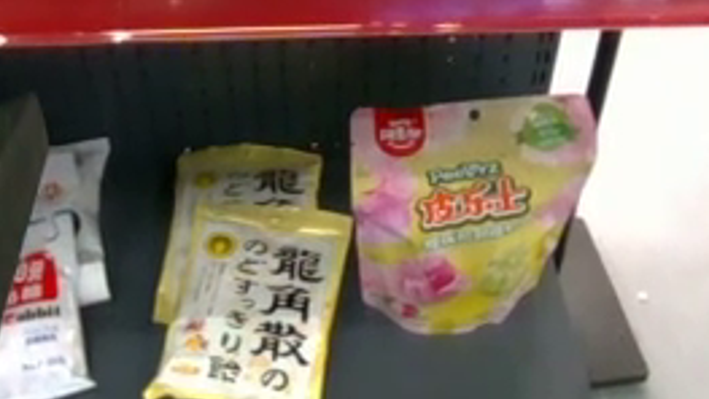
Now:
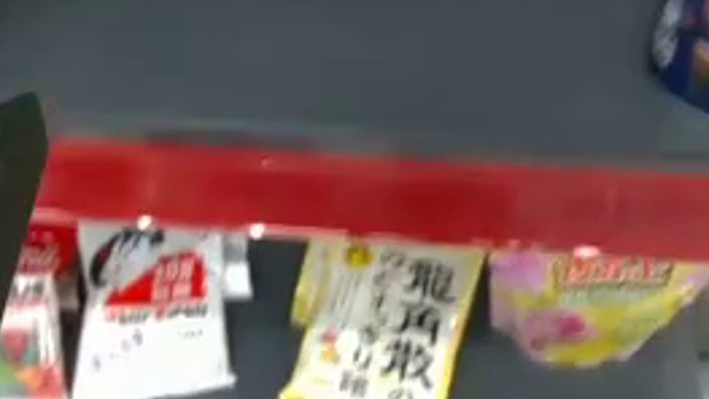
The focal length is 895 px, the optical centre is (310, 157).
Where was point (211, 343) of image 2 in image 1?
[66, 345]
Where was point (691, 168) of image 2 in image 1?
out of view
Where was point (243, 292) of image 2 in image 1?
[101, 294]
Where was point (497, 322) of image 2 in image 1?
[368, 292]
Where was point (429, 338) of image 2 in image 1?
[300, 317]
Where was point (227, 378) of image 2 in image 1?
[86, 383]
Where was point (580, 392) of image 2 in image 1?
[458, 354]
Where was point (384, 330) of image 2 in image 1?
[252, 313]
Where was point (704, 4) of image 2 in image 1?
out of view
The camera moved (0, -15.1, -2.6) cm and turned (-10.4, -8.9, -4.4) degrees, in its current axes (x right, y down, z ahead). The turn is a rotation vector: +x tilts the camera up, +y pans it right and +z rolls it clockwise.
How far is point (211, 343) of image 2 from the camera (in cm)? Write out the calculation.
Match in image 1: (66, 345)
Lens distortion: small
Without the rotation = (66, 345) rotated by (10.4, 8.9, 4.4) degrees = (207, 164)
Shift in y = 164 - 343 = -179 px
Pixels from centre = 164 - 157 = 7 px
Depth = (focal length * move down - pixels from centre * move ahead) / shift = (895 * (-15.1) - 7 * (-2.6)) / (-179) = (-13514.5 - (-18.2)) / (-179) = -13496.3 / (-179) = 75.4 cm
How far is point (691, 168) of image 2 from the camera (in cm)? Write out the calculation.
Match in image 1: out of view, so can't triangulate
Depth ~ 34.6 cm
